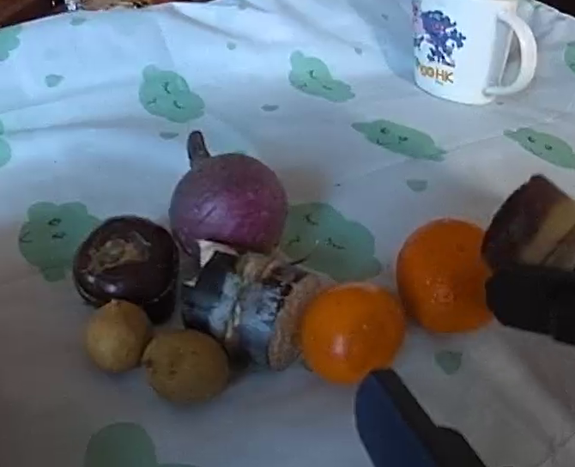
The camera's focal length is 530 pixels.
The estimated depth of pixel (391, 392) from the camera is 11 centimetres.
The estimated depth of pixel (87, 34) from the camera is 36 centimetres.
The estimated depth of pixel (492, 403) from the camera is 18 centimetres.
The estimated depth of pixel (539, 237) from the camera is 14 centimetres.
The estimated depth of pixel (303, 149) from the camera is 32 centimetres.
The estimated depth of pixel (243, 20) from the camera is 41 centimetres.
